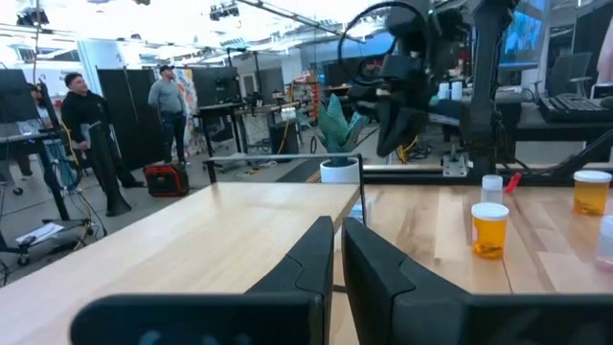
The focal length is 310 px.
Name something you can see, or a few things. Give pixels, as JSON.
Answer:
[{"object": "table", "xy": [192, 230]}]

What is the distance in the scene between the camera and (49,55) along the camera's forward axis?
11.796 ft

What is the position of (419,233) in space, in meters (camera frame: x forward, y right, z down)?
(0.418, 0.148, 0.078)

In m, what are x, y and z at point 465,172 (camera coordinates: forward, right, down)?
(0.588, 0.296, -0.005)

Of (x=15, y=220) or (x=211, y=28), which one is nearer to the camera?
(x=15, y=220)

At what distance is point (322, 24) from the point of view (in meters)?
4.39

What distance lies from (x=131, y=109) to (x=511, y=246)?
3.88 meters

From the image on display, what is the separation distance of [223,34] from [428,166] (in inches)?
174.70

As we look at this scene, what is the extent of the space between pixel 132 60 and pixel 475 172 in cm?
462.4

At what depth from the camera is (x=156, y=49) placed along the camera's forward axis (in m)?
4.15

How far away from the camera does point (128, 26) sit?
3.93 m

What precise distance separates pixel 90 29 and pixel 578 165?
482.3 cm

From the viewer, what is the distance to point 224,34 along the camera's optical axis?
435.2 cm

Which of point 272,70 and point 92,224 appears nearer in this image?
point 92,224

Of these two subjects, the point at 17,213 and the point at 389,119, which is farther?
the point at 17,213

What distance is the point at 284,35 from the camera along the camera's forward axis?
4.47 metres

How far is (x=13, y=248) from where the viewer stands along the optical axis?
6.919 feet

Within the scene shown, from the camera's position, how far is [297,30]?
4.42 metres
